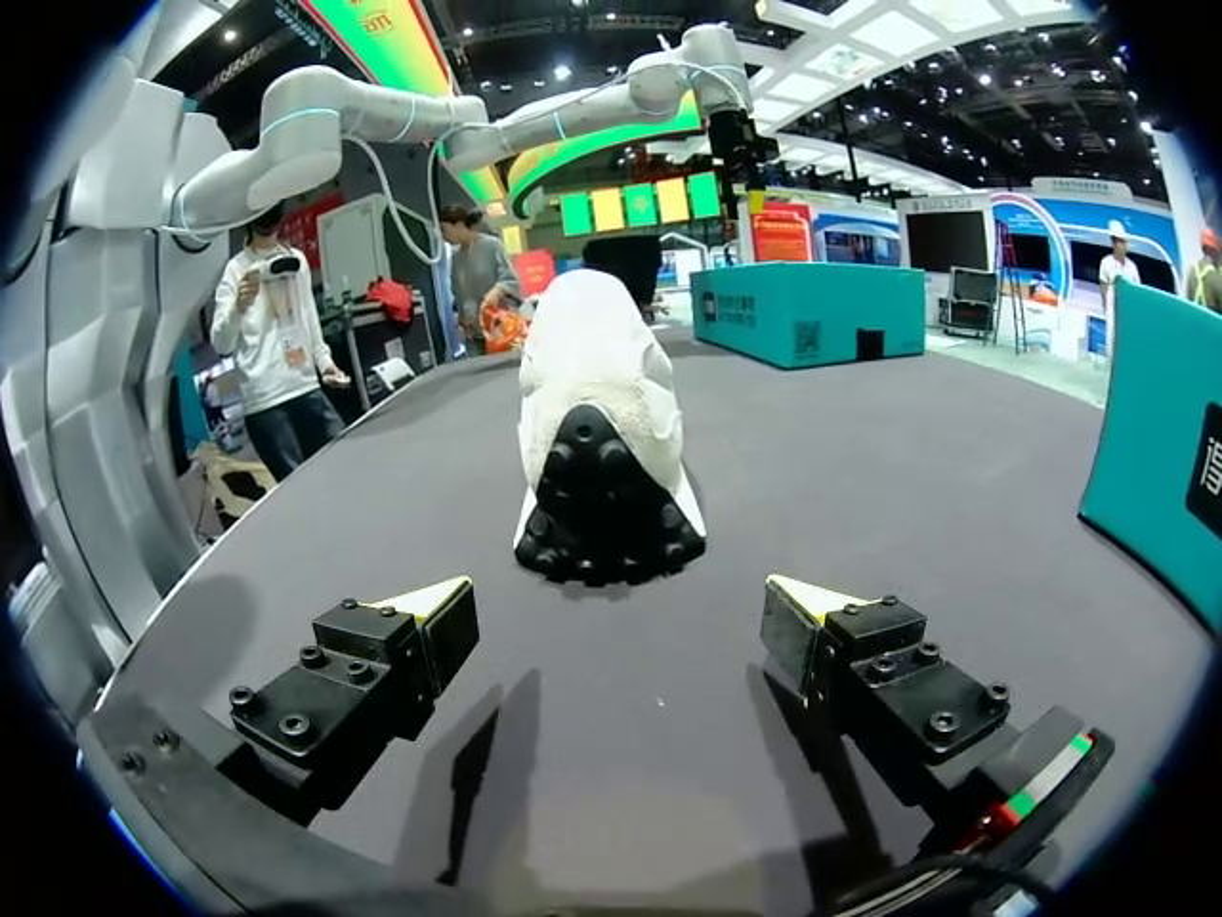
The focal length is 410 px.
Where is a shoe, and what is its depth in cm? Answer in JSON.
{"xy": [608, 507], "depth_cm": 15.2}
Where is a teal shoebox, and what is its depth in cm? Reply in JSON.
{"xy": [787, 314], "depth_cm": 46.1}
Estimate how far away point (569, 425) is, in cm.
14.4
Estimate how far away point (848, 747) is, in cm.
7.7
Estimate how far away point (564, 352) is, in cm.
15.5
